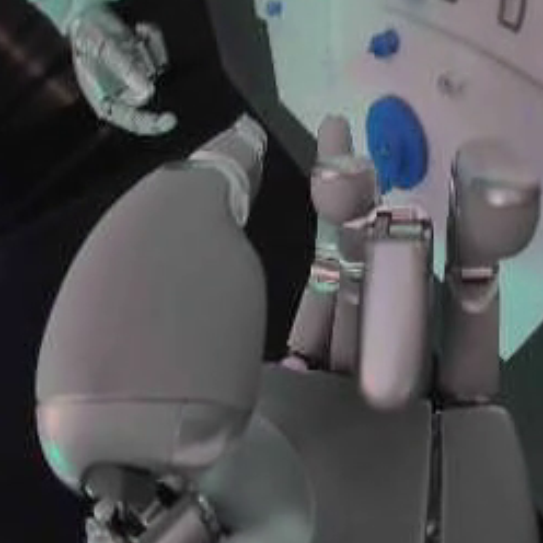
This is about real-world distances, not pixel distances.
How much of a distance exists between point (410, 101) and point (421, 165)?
0.04m

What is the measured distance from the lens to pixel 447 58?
136 millimetres

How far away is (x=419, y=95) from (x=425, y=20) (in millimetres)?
46

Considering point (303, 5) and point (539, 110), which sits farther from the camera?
point (303, 5)

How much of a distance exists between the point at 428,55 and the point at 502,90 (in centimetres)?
5.4

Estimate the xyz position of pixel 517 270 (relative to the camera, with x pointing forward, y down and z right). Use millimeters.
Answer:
(156, 7, 158)

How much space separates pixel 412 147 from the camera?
189mm

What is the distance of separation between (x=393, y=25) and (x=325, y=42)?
3.92 inches

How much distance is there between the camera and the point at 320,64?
0.27 meters

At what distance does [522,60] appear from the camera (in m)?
0.09

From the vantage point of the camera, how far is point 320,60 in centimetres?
27.0

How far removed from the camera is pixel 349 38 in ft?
0.69

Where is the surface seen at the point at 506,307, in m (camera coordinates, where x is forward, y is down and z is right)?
(0.176, 0.029, 0.166)

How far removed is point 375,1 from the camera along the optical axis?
0.527 ft

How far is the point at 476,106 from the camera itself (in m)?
0.14

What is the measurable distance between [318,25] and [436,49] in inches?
5.43

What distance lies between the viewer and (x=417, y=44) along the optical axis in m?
0.15

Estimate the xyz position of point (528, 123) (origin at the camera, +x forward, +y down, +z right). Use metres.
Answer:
(0.108, -0.052, 0.130)
